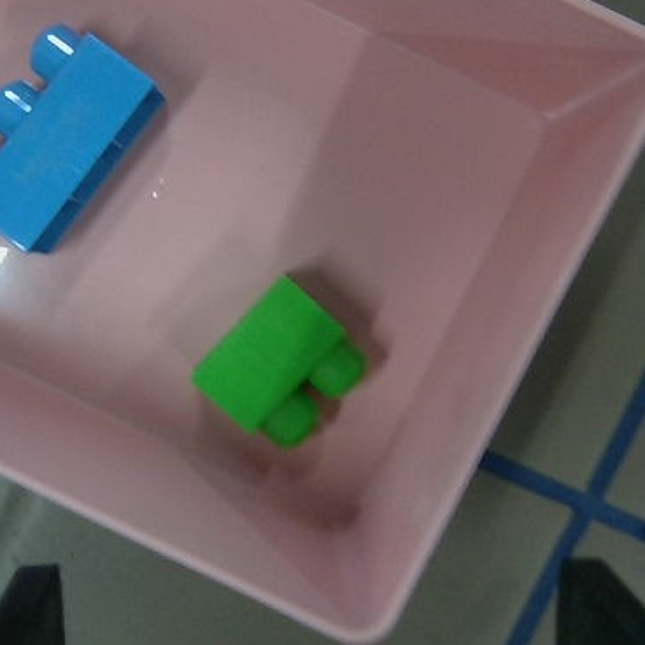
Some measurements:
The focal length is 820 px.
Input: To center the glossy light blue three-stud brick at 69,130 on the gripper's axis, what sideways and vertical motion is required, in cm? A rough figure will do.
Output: 9 centimetres to the left, 10 centimetres up
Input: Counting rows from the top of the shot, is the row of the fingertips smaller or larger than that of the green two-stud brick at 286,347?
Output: larger
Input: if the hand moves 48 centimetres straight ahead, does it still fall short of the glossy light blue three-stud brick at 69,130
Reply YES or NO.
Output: NO
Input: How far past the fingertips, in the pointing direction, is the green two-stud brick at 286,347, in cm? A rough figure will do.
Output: 20 centimetres
